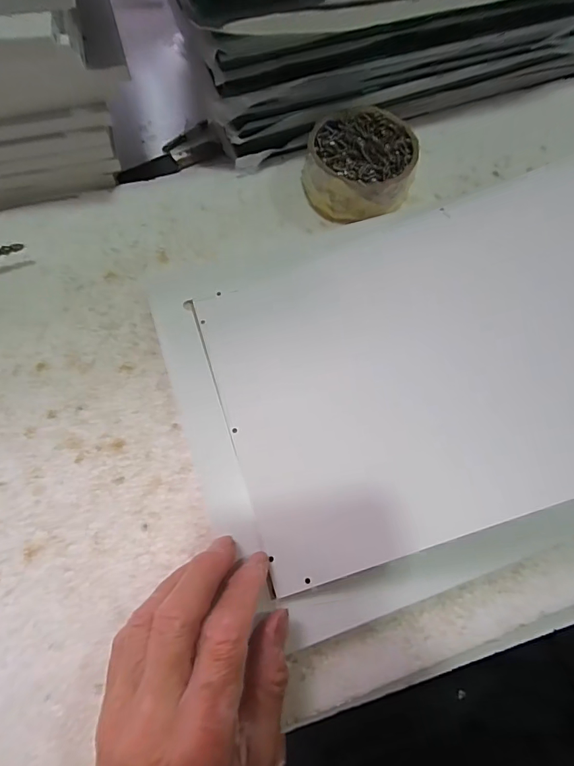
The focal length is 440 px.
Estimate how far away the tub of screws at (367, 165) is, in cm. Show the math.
Edges: (303, 163), (418, 163)
Actual size ≈ 9.2 cm
Size in the image = 418 - 303 = 115 px
Distance from the camera = focal length · actual size / size in the image = 440 · 9.2 / 115 = 35.2 cm
